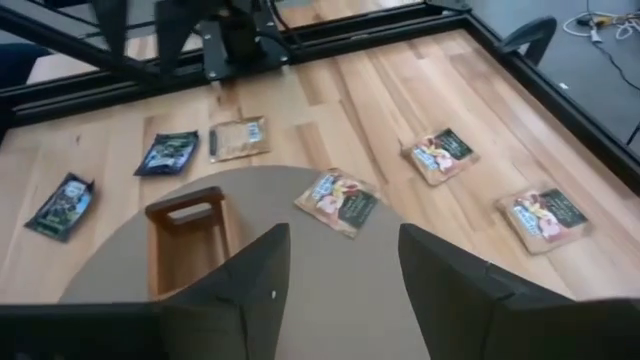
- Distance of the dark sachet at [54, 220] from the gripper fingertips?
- 39.9 centimetres
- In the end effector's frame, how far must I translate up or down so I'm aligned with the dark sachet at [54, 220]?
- 11.2 centimetres down
